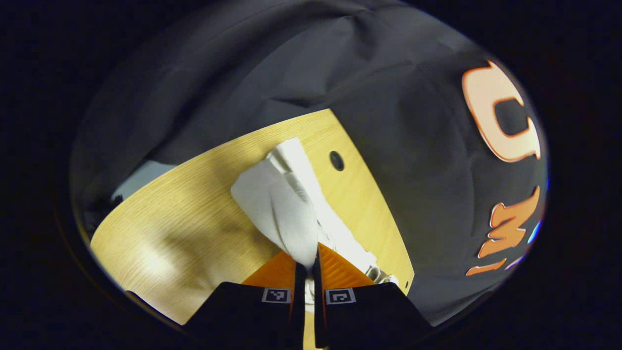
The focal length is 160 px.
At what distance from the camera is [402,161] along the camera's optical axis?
16.31 inches

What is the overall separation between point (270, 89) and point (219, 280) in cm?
42.0

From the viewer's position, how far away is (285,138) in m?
0.284

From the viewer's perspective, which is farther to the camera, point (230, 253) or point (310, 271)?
point (230, 253)

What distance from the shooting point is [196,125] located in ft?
1.281

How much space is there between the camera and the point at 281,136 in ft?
0.912

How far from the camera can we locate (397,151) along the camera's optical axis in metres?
0.409

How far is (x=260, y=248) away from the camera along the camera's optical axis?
0.584 ft

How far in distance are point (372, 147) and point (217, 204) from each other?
0.443 m

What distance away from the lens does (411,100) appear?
30.2 cm

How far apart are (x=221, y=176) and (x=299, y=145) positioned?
0.449 feet

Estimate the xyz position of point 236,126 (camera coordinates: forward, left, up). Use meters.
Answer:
(0.390, 0.208, 0.156)

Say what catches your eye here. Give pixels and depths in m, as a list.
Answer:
- wooden table (190, 220): 0.131 m

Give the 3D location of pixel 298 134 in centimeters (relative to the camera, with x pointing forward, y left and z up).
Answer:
(31.5, 2.5, 9.5)

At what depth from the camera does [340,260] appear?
10.0cm

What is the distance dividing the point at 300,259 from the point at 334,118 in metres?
0.458

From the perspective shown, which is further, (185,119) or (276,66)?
(185,119)

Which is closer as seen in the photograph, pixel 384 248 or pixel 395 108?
pixel 395 108
